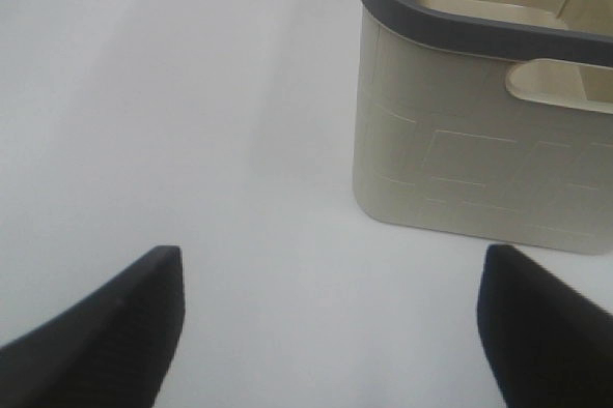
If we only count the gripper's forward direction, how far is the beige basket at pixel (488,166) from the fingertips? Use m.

0.195

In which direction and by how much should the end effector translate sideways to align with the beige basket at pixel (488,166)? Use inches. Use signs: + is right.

+4.0

